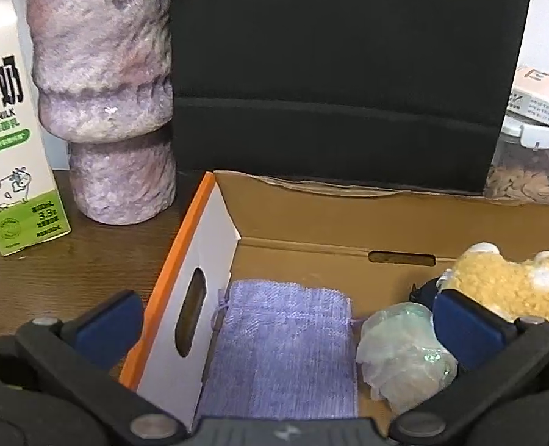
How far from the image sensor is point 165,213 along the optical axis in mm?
415

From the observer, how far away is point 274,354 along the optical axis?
28.6 cm

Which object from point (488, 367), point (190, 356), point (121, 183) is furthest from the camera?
point (121, 183)

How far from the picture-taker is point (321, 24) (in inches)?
11.22

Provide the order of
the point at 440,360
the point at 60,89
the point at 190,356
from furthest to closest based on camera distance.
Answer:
1. the point at 60,89
2. the point at 190,356
3. the point at 440,360

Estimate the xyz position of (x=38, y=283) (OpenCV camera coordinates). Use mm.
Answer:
(-195, 53, 338)

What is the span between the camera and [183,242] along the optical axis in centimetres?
28.1

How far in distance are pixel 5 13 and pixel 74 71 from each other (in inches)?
2.88

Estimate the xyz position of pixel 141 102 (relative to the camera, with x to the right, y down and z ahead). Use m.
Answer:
(-0.102, -0.090, 0.328)

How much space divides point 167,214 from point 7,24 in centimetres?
22.2

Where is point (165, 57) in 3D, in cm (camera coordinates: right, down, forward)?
(-8.4, -12.5, 32.3)

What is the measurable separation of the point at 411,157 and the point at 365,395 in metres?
0.18

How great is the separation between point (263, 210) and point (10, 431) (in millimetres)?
313

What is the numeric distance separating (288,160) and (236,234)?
7.7 cm

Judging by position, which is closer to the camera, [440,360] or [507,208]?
[440,360]

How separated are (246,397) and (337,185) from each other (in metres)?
0.17

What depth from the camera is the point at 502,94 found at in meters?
0.29

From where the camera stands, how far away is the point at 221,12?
286 mm

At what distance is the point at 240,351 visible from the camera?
291 mm

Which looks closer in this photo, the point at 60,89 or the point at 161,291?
the point at 161,291

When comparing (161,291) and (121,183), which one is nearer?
(161,291)

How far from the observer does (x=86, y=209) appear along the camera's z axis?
395 mm

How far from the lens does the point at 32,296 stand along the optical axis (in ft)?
1.07
